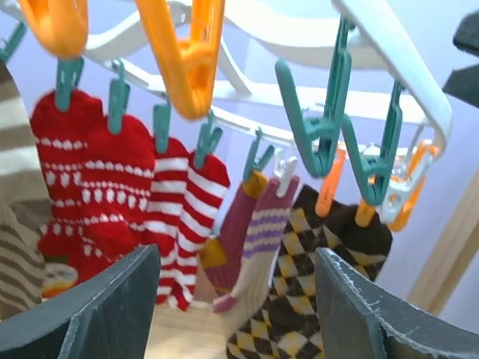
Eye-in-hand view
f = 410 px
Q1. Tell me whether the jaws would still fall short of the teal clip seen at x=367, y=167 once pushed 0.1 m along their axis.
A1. No

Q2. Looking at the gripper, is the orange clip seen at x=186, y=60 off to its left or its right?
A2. Left

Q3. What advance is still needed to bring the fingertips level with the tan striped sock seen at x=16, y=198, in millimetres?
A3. 177 mm

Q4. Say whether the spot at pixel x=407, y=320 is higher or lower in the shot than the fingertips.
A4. Lower

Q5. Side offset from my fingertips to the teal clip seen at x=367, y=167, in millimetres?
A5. Right 62 mm

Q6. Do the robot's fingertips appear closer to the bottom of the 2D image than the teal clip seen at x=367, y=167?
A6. Yes

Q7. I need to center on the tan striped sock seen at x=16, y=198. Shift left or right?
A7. Left

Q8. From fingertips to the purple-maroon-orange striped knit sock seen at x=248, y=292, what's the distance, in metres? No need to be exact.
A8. 0.38 m

